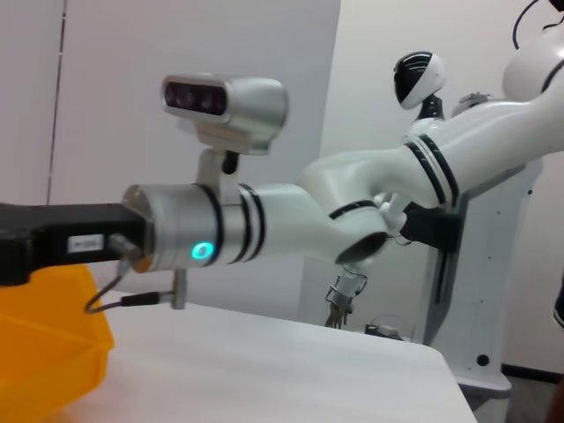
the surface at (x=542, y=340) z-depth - 9.0 feet
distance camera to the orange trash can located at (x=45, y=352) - 1.6 feet
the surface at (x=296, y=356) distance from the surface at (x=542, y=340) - 8.2 feet
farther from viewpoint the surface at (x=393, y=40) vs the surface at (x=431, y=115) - the surface at (x=393, y=40)
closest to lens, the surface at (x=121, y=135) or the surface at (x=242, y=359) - the surface at (x=242, y=359)
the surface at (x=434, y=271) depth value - 6.6 feet
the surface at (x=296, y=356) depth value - 2.1 feet
